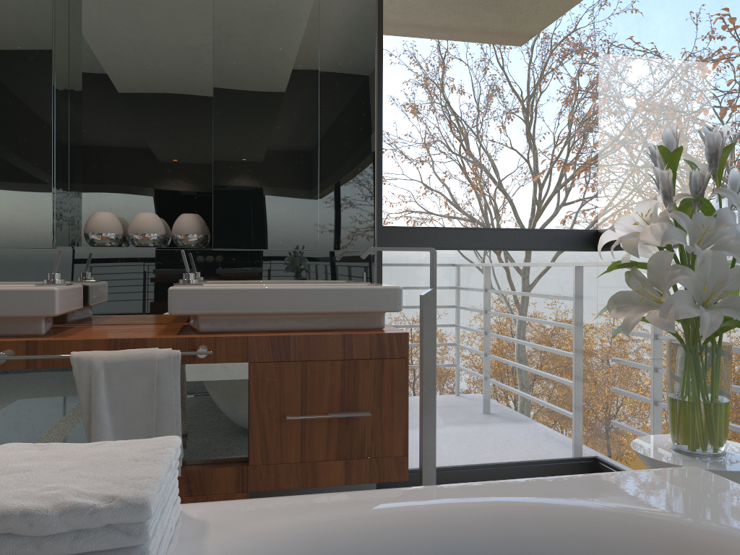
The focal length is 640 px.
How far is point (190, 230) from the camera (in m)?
2.394
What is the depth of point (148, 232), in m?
2.360
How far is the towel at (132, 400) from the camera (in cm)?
180.6
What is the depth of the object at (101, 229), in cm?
239.2
